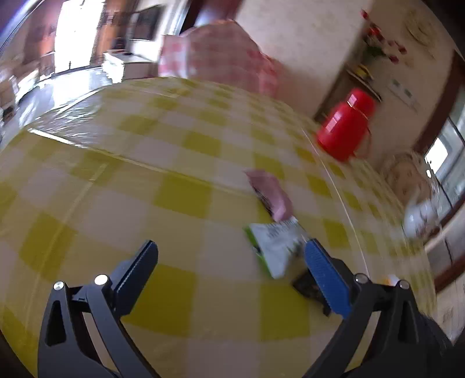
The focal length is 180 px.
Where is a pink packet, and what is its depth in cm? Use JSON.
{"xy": [271, 192], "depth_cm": 21.8}
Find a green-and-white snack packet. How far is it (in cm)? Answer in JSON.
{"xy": [273, 247], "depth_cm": 16.9}
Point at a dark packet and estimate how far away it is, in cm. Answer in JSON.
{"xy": [308, 285], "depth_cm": 15.3}
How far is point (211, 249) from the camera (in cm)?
15.8
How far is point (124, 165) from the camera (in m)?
0.185
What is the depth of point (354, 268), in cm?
20.2
